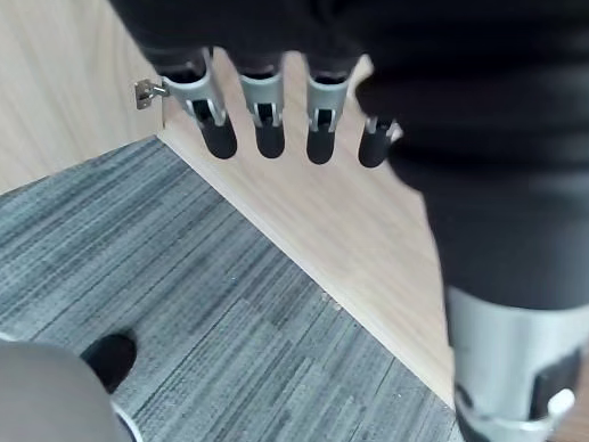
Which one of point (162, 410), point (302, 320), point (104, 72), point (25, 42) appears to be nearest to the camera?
point (25, 42)

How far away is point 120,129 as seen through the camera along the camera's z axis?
1.718 feet

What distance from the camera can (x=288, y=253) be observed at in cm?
65.9

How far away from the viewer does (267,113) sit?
151mm

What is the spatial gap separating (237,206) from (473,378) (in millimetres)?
609

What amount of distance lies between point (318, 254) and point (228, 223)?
0.177 metres

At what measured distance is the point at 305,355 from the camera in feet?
2.045

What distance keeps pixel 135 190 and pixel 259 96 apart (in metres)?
0.536

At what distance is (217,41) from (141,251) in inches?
22.43

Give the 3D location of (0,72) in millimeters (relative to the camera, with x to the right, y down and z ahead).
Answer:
(-259, -131, 320)

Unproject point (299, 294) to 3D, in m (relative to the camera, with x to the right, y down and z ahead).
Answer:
(0.009, 0.139, 0.654)

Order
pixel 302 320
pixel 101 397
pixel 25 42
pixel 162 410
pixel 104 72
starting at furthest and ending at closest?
pixel 302 320 > pixel 162 410 > pixel 104 72 > pixel 25 42 > pixel 101 397

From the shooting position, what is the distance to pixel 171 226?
2.009 ft

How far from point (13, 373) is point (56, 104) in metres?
0.358

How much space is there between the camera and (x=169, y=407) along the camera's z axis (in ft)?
1.751

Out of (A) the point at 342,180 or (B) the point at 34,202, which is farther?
(A) the point at 342,180

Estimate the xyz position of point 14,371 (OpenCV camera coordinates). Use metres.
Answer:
(-0.105, 0.057, 0.136)

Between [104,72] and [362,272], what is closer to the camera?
[104,72]

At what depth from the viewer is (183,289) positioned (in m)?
0.589

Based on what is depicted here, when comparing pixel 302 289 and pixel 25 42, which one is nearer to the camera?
pixel 25 42

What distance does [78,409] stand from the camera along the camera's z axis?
0.144 metres

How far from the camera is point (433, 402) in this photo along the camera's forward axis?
67.9cm

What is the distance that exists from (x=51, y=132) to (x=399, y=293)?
59.5 centimetres
